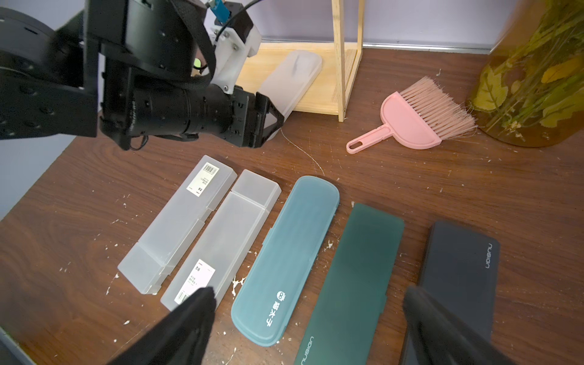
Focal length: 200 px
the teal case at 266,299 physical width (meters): 0.08
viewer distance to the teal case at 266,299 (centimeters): 27
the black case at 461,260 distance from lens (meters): 0.24
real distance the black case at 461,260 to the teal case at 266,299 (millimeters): 241
